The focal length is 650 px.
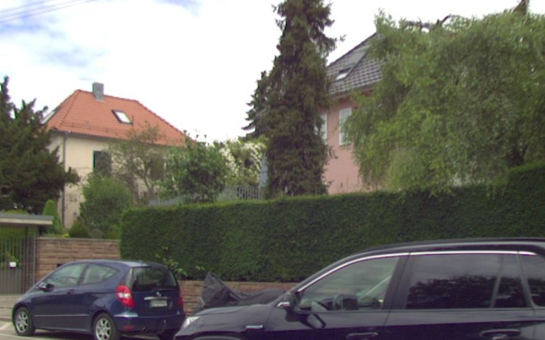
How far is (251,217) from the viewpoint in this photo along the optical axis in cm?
1453

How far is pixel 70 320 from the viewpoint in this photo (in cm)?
1218

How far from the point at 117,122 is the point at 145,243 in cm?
2541

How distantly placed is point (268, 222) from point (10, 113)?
913 inches

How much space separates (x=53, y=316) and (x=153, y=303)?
7.19ft

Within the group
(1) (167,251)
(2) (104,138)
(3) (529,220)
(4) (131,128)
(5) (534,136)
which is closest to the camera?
(3) (529,220)

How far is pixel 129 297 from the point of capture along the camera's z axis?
11769mm

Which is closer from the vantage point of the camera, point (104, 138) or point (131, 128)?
point (131, 128)

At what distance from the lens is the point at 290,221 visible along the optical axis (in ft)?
45.7

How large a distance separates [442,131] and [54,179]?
25.0 m

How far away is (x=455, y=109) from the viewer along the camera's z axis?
12237 millimetres

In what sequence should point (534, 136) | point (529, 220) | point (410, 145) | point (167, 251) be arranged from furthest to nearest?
point (167, 251) > point (410, 145) > point (534, 136) > point (529, 220)

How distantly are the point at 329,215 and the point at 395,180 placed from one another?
1.59 m

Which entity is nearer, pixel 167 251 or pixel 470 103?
pixel 470 103

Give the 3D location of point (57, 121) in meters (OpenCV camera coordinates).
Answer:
(-12.43, -2.65, 38.54)

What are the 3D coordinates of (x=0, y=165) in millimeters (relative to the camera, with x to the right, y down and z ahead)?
(-12547, -178, 30607)

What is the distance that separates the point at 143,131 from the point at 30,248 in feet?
58.7

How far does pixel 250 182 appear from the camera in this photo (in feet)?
118

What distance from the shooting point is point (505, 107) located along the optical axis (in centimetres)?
1175

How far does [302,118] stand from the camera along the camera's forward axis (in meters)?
17.2

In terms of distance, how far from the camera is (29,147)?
109 ft

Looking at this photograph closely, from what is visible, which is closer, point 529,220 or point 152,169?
point 529,220

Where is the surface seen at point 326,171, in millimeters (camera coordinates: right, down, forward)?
(1441, 58, 17256)
